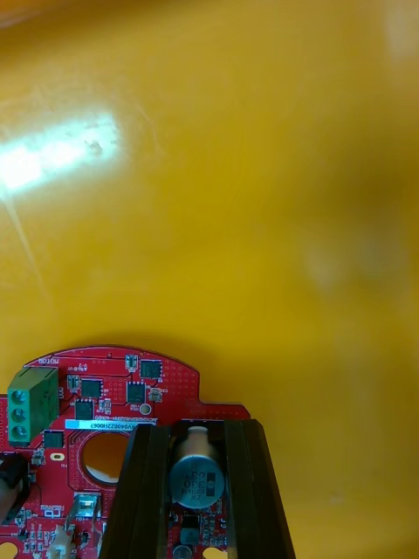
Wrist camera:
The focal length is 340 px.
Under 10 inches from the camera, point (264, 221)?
yes
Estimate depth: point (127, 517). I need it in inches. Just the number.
2.8
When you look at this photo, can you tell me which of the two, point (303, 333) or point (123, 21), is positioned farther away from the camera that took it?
point (303, 333)
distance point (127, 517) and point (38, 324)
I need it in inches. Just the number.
2.7
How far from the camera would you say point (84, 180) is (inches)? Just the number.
4.0
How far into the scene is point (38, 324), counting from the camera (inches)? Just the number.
4.5
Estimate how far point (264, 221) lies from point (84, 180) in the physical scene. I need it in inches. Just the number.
2.2
